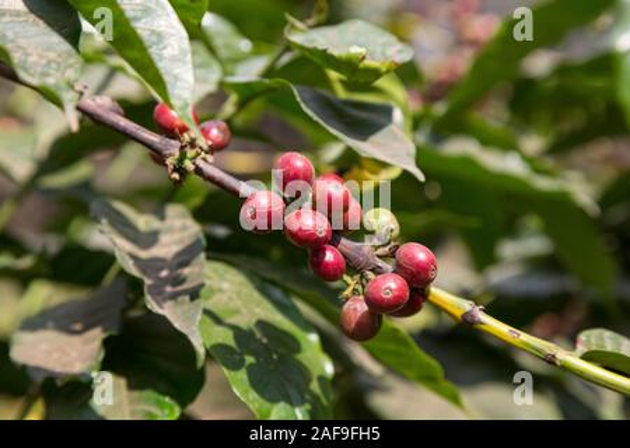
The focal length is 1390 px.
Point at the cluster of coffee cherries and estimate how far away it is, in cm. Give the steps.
Location: (328, 256)
Edges: (273, 174), (416, 312)
Span in the image = sqrt((416 - 273)**2 + (312 - 174)**2) = 199 px
Actual span ~ 6.1 cm
Depth = focal length * actual span / span in the image = 1390 * 6.1 / 199 = 42.6 cm
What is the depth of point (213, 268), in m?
0.525
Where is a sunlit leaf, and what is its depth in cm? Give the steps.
Location: (352, 49)
Edges: (287, 38), (410, 58)
Span in the image = sqrt((410 - 287)**2 + (58 - 38)**2) = 125 px
Actual span ~ 4.4 cm
Depth = focal length * actual span / span in the image = 1390 * 4.4 / 125 = 48.9 cm
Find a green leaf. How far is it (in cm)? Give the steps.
Location: (378, 347)
Edges: (221, 255), (459, 401)
Span in the image = sqrt((459 - 221)**2 + (401 - 255)**2) = 279 px
Actual span ~ 10.4 cm
Depth = focal length * actual span / span in the image = 1390 * 10.4 / 279 = 51.8 cm
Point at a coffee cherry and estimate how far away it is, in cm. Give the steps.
Location: (387, 293)
Edges: (366, 300), (408, 286)
Span in the image = sqrt((408 - 366)**2 + (300 - 286)**2) = 44 px
Actual span ~ 1.3 cm
Depth = focal length * actual span / span in the image = 1390 * 1.3 / 44 = 41.1 cm
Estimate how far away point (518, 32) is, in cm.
66.1
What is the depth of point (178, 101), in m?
0.409
